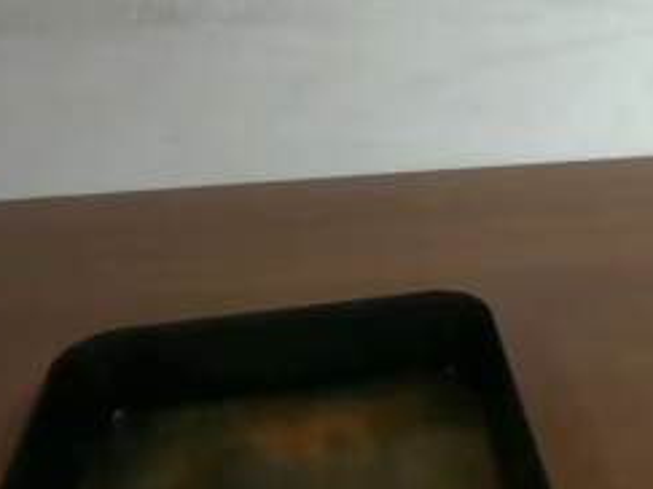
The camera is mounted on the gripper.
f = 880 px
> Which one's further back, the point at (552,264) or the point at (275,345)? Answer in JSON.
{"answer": "point at (552,264)"}
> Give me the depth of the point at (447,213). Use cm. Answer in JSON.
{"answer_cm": 56.3}
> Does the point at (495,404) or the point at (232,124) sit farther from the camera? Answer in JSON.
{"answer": "point at (232,124)"}
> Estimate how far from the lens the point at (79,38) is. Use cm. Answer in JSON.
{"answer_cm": 61.0}
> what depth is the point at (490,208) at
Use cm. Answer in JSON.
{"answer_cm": 56.4}
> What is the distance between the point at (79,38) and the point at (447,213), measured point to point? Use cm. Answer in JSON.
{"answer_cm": 26.6}
